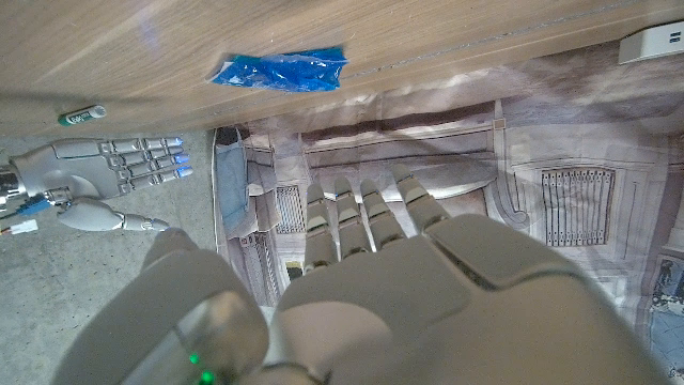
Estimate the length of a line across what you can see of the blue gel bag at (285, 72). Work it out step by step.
Real span ≈ 19.7 cm
Edges: (209, 79), (343, 68)
Span in the image = √((343 - 209)² + (79 - 68)²) = 134 px
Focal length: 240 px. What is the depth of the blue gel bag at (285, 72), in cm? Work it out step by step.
Depth = focal length × real span / span in the image = 240 × 19.7 / 134 = 35.3 cm
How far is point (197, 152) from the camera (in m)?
1.073
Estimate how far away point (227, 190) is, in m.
1.089
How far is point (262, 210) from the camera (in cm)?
106.2
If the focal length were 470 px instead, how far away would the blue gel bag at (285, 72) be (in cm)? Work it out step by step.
Depth = focal length × real span / span in the image = 470 × 19.7 / 134 = 69.1 cm
